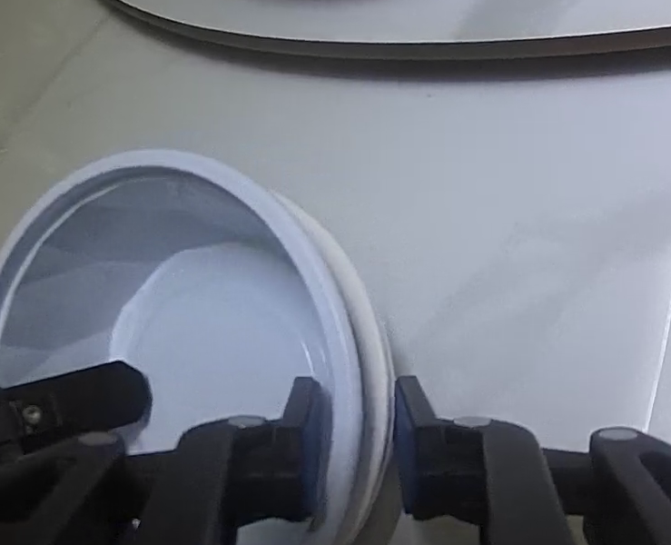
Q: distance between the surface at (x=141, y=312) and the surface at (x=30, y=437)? 0.050 m
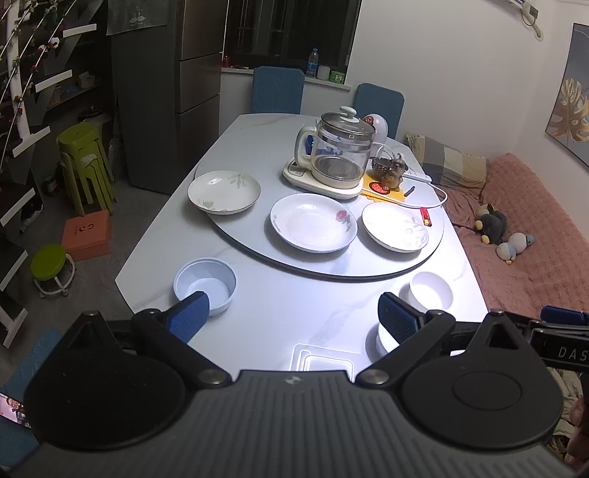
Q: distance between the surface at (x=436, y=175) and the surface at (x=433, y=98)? 0.594 m
